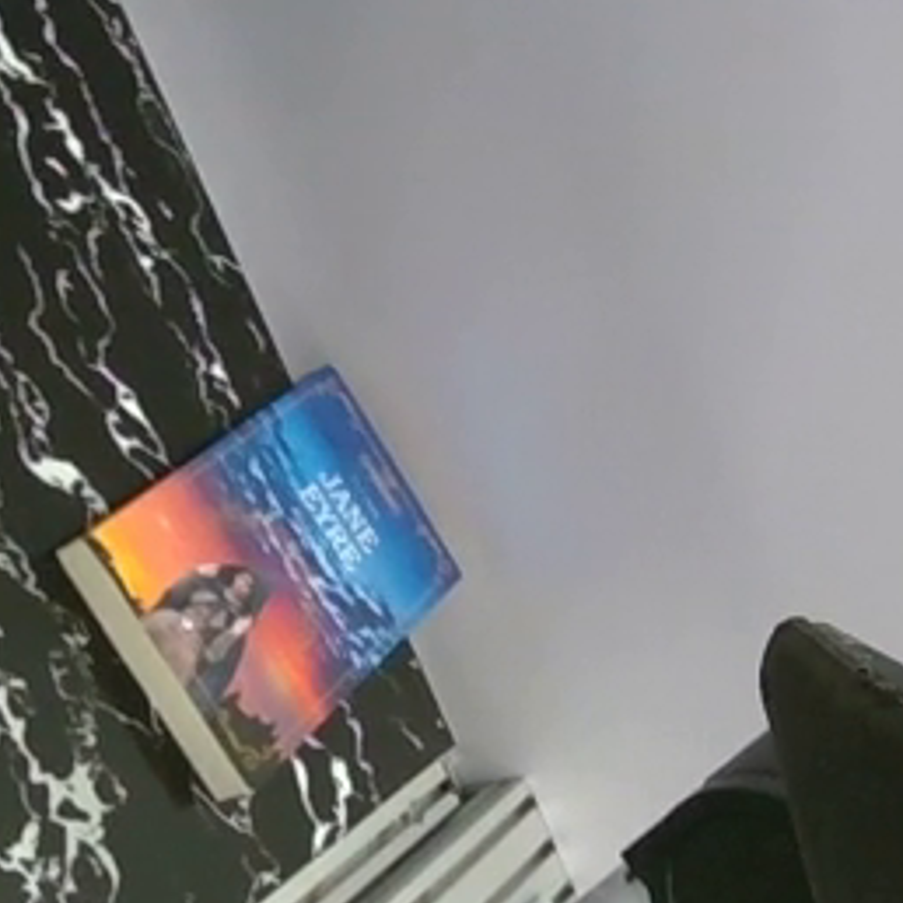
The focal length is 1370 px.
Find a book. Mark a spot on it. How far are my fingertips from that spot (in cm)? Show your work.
Where the fingertips would meet: at (383, 655), depth ≈ 14.9 cm
Book: at (281, 561), depth ≈ 70.7 cm
Ahead = object depth - fingertip depth = 70.7 - 14.9 = 55.8 cm
Right of the fingertips ≈ -6.0 cm
Down from the fingertips ≈ 2.4 cm
Straight-line distance = √(ahead² + right² + down²) = √(55.8² + (-6.0)² + 2.4²) = 56.2 cm
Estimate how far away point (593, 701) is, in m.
0.787
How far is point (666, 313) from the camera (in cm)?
68.4
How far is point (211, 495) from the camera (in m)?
0.687
